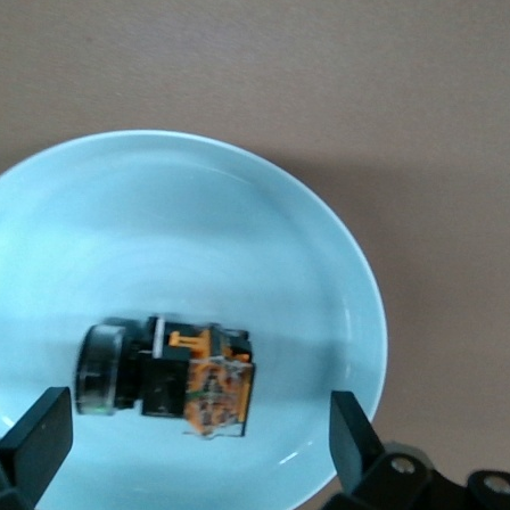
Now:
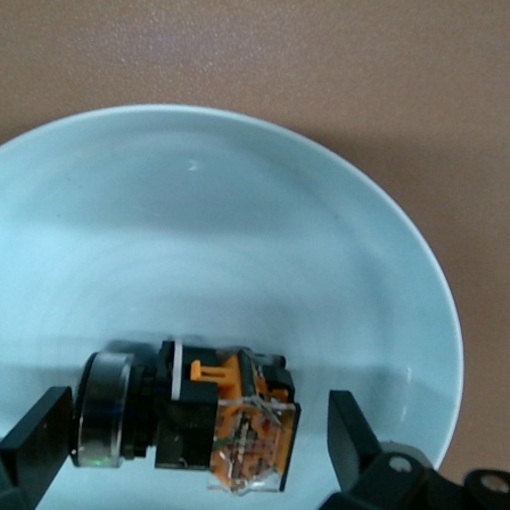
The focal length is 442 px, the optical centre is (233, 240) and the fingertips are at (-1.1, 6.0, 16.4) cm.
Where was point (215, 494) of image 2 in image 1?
[189, 438]
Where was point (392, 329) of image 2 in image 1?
[335, 312]
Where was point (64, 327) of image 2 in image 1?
[69, 305]
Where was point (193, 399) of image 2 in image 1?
[170, 358]
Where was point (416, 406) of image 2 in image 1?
[353, 373]
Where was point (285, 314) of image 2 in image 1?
[249, 297]
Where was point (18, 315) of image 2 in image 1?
[32, 296]
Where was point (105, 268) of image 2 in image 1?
[103, 257]
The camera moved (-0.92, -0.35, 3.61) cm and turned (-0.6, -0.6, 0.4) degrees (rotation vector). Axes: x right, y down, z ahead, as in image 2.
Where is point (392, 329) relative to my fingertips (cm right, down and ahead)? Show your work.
Match in image 1: (335, 312)
Lens distortion: small
With the camera's turn undone = (335, 312) rotated by (0.6, 0.6, -0.4) degrees = (340, 307)
Parallax in x = 340 - 392 = -52 px
Pixels from centre = 340 - 233 = 107 px
Depth = (focal length * move right - pixels from centre * move ahead) / parallax = (442 * (-0.92) - 107 * 3.61) / (-52) = (-406.64 - 386.27) / (-52) = -792.91 / (-52) = 15.2 cm
Right of the camera = (x - centre x) * depth / focal length = (392 - 233) * 15.2 / 442 = 5.5 cm
Down from the camera = (y - centre y) * depth / focal length = (329 - 240) * 15.2 / 442 = 3.1 cm
Offset = (right, down, depth) - fingertips = (5.5, 3.1, 15.2) - (-1.1, 6.0, 16.4) = (6.6, -2.9, -1.2) cm
Between the fingers? no
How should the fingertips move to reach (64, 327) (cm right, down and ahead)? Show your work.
Match in image 1: (69, 305)
Lens distortion: small
With the camera's turn undone = (69, 305) rotated by (0.6, 0.6, -0.4) degrees = (75, 301)
Parallax in y = 301 - 327 = -26 px
Pixels from centre = 301 - 240 = 61 px
Depth = (focal length * move down - pixels from centre * move ahead) / parallax = (442 * (-0.35) - 61 * 3.61) / (-26) = (-154.7 - 220.21) / (-26) = -374.91 / (-26) = 14.4 cm
Right of the camera = (x - centre x) * depth / focal length = (64 - 233) * 14.4 / 442 = -5.5 cm
Down from the camera = (y - centre y) * depth / focal length = (327 - 240) * 14.4 / 442 = 2.8 cm
Offset = (right, down, depth) - fingertips = (-5.5, 2.8, 14.4) - (-1.1, 6.0, 16.4) = (-4.4, -3.2, -2.0) cm
Between the fingers? no
